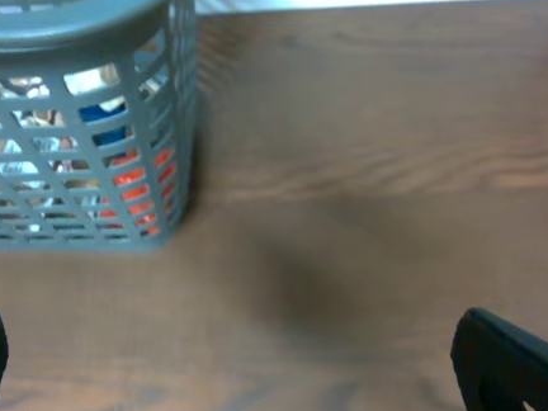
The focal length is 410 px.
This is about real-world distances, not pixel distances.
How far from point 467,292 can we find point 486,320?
13.09 inches

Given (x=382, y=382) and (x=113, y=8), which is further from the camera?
(x=382, y=382)

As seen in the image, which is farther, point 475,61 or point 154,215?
point 475,61

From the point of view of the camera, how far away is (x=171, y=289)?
37.7 cm

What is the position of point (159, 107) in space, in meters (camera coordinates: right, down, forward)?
(-0.070, -0.060, 0.244)

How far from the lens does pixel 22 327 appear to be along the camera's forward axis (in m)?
0.350

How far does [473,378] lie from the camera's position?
0.301 feet

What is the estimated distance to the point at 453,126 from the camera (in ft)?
1.644

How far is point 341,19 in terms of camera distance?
61.6 cm

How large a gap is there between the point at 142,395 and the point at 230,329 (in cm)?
8.9

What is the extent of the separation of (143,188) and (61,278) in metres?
0.152

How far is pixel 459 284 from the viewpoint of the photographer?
39.3 centimetres

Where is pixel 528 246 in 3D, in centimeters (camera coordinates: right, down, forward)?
(24.1, 3.9, 41.7)

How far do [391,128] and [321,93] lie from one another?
3.85 inches

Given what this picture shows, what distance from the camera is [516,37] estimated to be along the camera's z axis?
23.49 inches

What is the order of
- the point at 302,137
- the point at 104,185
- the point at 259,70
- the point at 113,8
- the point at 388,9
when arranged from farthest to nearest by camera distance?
the point at 388,9, the point at 259,70, the point at 302,137, the point at 104,185, the point at 113,8

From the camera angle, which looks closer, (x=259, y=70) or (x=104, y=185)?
(x=104, y=185)

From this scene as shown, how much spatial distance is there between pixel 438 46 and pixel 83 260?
0.532 m

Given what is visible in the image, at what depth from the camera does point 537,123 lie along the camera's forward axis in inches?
19.95

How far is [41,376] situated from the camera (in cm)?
33.0

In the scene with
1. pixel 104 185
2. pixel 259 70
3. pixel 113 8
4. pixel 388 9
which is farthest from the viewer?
pixel 388 9

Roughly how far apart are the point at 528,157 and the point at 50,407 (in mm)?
532

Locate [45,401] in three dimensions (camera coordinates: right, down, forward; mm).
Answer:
(-187, 160, 320)
